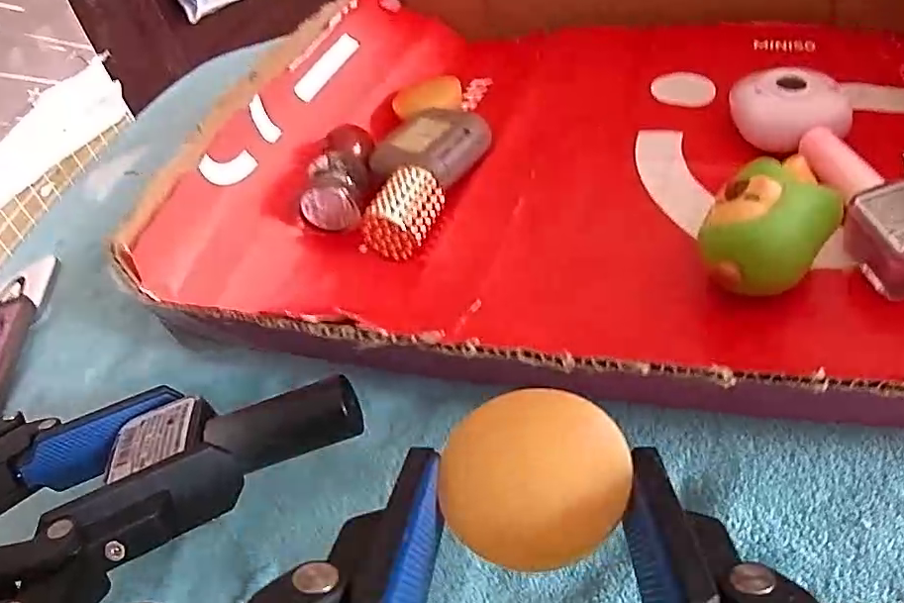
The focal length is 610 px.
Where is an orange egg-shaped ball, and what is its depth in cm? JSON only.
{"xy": [534, 477], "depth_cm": 10.3}
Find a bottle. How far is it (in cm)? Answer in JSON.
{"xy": [231, 416], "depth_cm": 13.5}
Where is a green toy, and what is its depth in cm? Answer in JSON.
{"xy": [766, 228], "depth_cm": 16.5}
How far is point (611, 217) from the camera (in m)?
0.229
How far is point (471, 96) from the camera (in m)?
0.324
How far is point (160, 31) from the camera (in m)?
0.858
